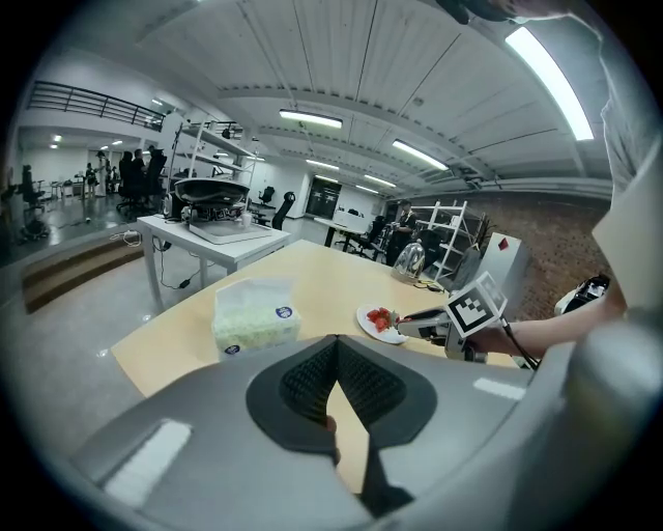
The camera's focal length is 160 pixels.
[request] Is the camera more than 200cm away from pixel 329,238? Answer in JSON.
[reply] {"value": true}
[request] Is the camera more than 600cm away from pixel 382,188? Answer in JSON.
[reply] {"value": false}
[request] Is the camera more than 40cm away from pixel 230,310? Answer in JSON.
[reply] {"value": false}
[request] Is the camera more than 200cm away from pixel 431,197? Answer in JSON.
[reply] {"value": true}
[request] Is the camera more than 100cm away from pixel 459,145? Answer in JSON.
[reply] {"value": true}
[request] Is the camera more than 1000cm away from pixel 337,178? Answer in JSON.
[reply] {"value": false}
